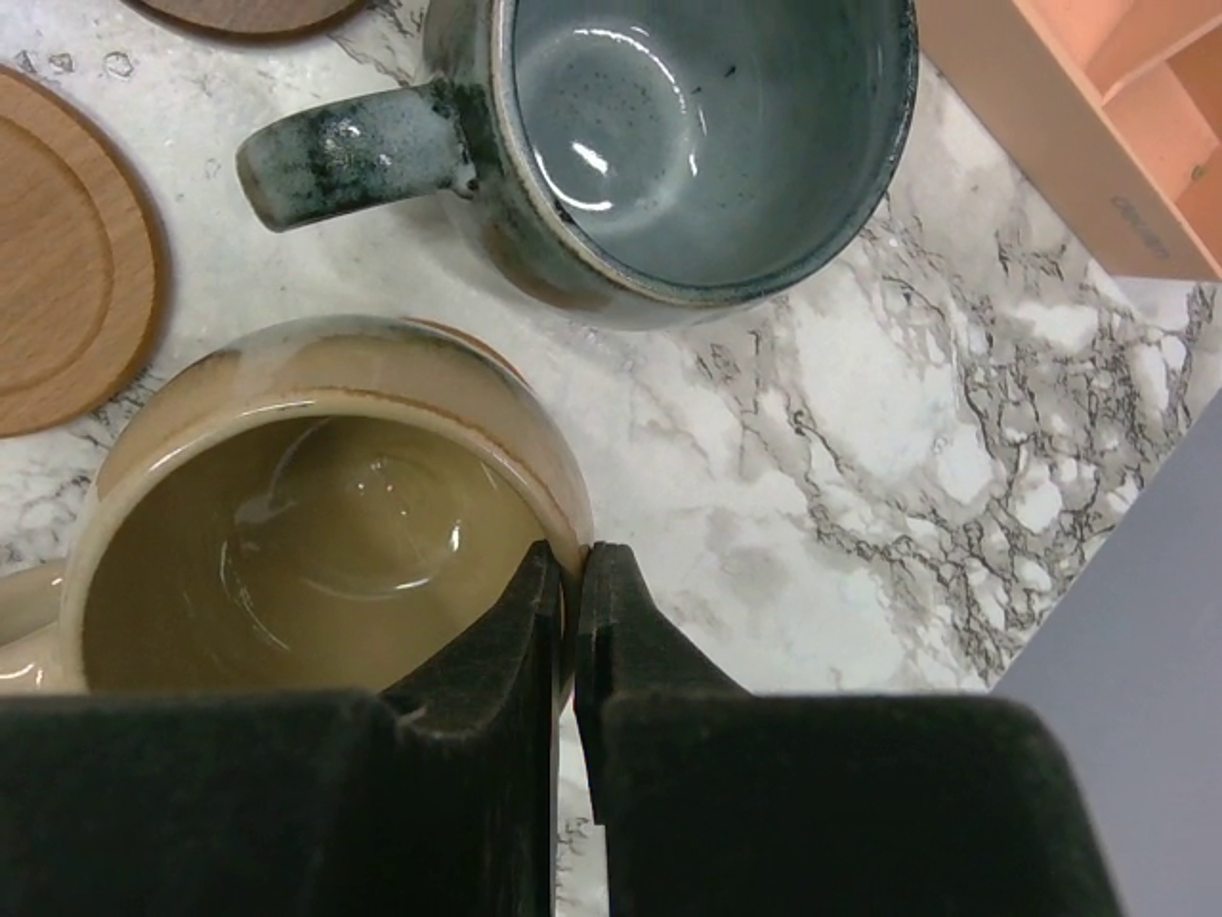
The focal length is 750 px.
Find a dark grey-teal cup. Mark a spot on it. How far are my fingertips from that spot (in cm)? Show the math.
Where the fingertips would meet: at (580, 554), depth ≈ 14.9 cm
Dark grey-teal cup: at (697, 134), depth ≈ 20.5 cm
Ahead = object depth − fingertip depth = 20.5 − 14.9 = 5.6 cm
Right of the fingertips ≈ 3.0 cm
Down from the fingertips ≈ -10.8 cm
Straight-line distance = √(ahead² + right² + down²) = √(5.6² + 3.0² + (-10.8)²) = 12.5 cm
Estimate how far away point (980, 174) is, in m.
0.25
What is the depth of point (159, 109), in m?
0.18
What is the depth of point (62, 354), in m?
0.19
